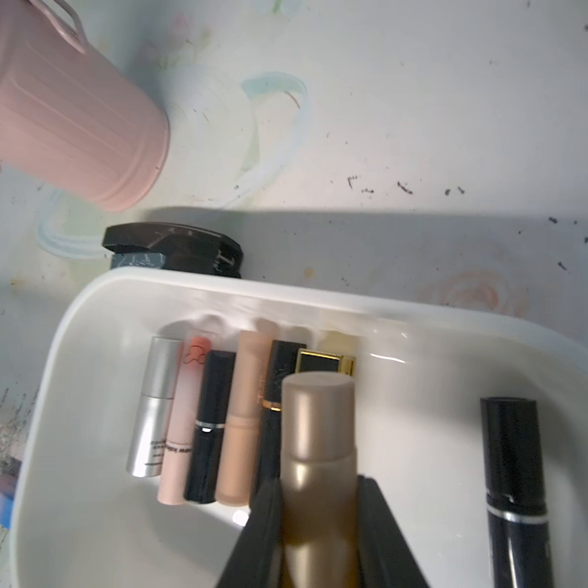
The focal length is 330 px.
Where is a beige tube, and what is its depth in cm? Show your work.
Pixel: (318, 435)
Edges: (281, 480), (356, 479)
Size in the image = √((356 − 281)² + (480 − 479)²) = 75 px
Real size ≈ 1.9 cm
Depth = focal length × real size ÷ size in the image = 330 × 1.9 ÷ 75 = 8.4 cm
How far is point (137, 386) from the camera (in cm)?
20.5
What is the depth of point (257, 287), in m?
0.133
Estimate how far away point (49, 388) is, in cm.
16.9
